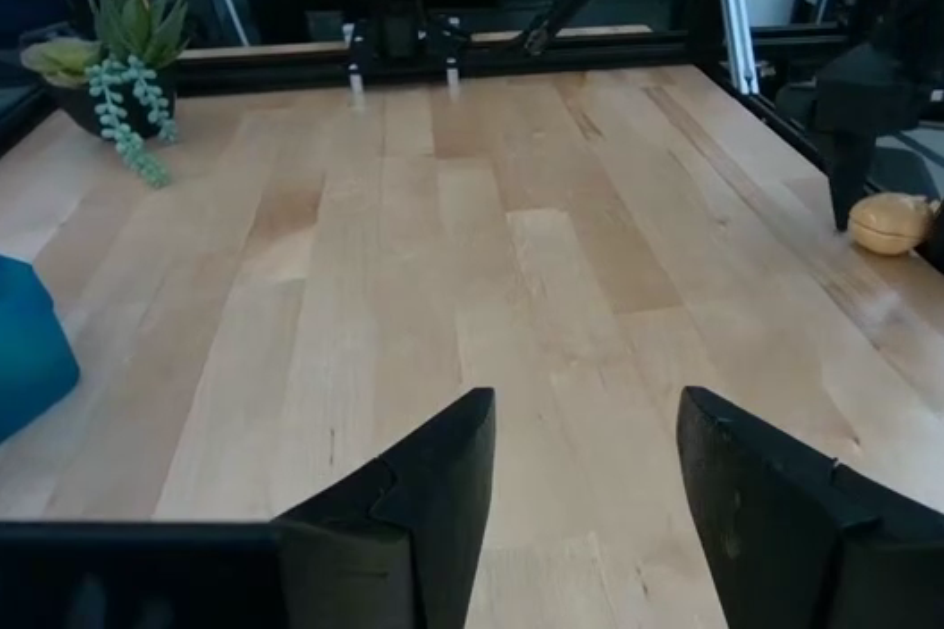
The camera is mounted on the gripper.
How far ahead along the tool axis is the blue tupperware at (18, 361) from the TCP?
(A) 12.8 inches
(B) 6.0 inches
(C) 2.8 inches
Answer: (B)
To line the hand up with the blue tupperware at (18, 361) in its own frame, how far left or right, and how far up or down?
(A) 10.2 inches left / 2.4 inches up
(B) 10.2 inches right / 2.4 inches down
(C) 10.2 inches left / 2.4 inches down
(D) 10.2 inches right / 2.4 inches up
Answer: (C)
